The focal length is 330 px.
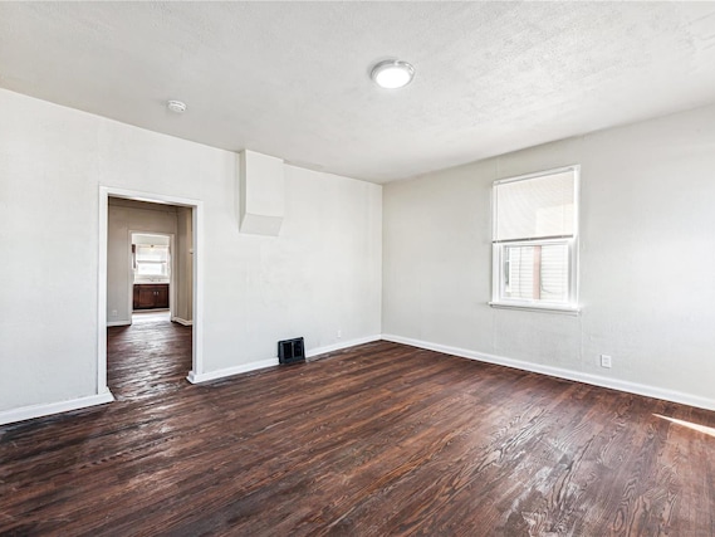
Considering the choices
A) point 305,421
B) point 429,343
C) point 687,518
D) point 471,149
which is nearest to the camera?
point 687,518

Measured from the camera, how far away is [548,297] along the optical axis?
12.9 feet

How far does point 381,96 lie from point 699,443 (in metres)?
3.60

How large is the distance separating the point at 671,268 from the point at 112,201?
31.3 ft

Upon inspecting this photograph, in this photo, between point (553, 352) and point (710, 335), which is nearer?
point (710, 335)

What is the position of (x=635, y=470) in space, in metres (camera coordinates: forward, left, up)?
(2.05, -1.77, -1.29)

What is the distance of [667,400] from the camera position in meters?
3.06

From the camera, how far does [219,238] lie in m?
4.07

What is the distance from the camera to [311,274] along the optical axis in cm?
501

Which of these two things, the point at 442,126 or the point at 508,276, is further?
the point at 508,276

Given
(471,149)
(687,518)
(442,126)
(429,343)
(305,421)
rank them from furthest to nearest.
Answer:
(429,343)
(471,149)
(442,126)
(305,421)
(687,518)

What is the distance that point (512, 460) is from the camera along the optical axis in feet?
7.20

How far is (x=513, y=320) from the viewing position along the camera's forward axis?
422 centimetres

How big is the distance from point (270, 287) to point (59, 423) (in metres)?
2.36

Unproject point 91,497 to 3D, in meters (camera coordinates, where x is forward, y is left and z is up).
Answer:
(1.94, 1.50, -1.29)

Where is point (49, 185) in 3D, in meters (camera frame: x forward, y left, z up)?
(3.05, 2.71, 0.73)

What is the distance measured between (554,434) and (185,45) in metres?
3.81

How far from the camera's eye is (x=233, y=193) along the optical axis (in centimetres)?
419

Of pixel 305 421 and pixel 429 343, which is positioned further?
pixel 429 343

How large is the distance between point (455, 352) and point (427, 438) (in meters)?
2.51

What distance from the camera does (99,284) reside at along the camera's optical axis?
10.7 feet

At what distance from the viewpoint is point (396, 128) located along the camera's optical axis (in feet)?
11.3

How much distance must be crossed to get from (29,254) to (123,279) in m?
5.33
